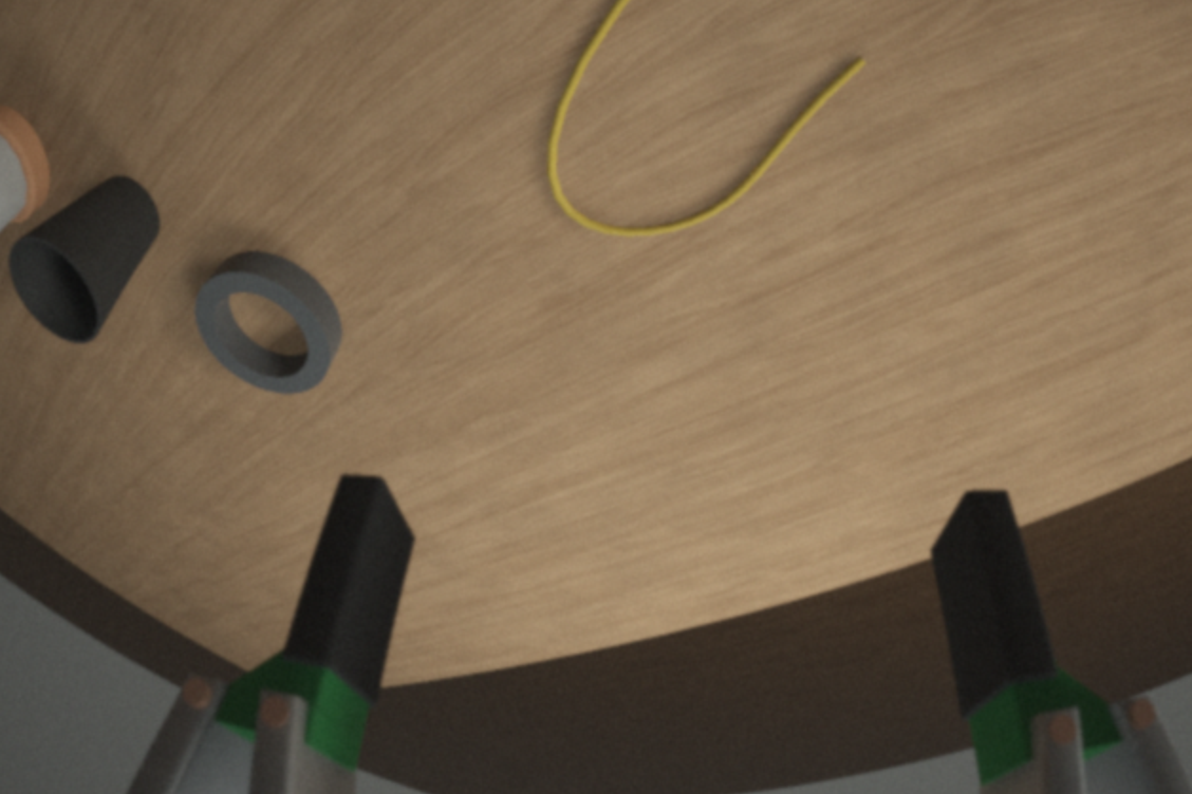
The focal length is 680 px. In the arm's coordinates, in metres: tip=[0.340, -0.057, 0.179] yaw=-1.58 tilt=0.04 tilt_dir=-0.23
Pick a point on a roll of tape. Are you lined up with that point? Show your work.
Roll of tape: at (289, 293)
Going straight down, the gripper lands at: (680, 51)
Error right in the picture ≈ -0.242 m
Error up in the picture ≈ -0.130 m
Picture right, in the arm's axes = (cos(yaw), sin(yaw)) = (cos(-1.58), sin(-1.58)) = (-0.009, -1.000)
Picture up, in the arm's axes = (-sin(yaw), cos(yaw)) = (1.000, -0.009)
Move = error right · picture right + error up · picture up = -0.242 · (-0.009, -1.000) + (-0.130) · (1.000, -0.009) = (-0.128, 0.243) m
New position = tip + move = (0.340, -0.057) + (-0.128, 0.243) = (0.212, 0.186) m
Distance to move = √((-0.128)² + 0.243²) = 0.275 m
Lined up (within 0.02 m)? 0.275 ≥ 0.02, so no
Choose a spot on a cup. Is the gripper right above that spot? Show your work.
Cup: at (93, 247)
Going straight down, the gripper lands at: (680, 51)
Error right in the picture ≈ -0.342 m
Error up in the picture ≈ -0.054 m
Picture right, in the arm's axes = (cos(yaw), sin(yaw)) = (cos(-1.58), sin(-1.58)) = (-0.009, -1.000)
Picture up, in the arm's axes = (-sin(yaw), cos(yaw)) = (1.000, -0.009)
Move = error right · picture right + error up · picture up = -0.342 · (-0.009, -1.000) + (-0.054) · (1.000, -0.009) = (-0.051, 0.342) m
New position = tip + move = (0.340, -0.057) + (-0.051, 0.342) = (0.289, 0.285) m
Distance to move = √((-0.051)² + 0.342²) = 0.346 m
Lined up (within 0.02 m)? 0.346 ≥ 0.02, so no
